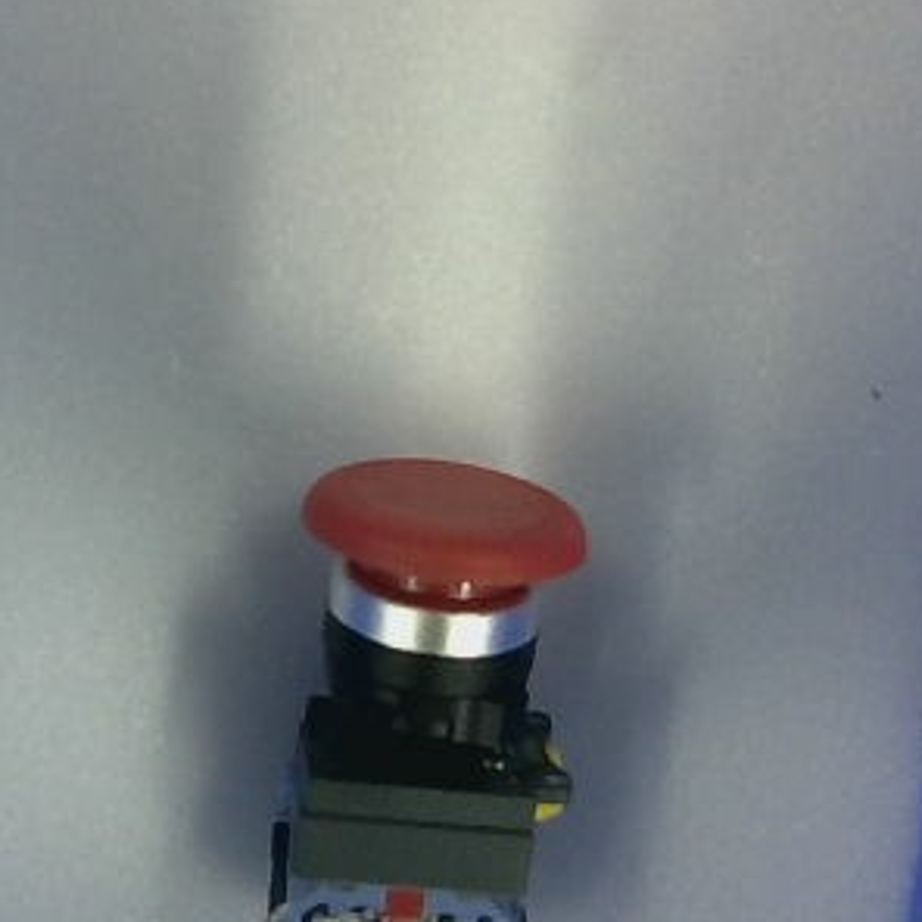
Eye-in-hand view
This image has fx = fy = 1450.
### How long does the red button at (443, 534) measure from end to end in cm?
3.9

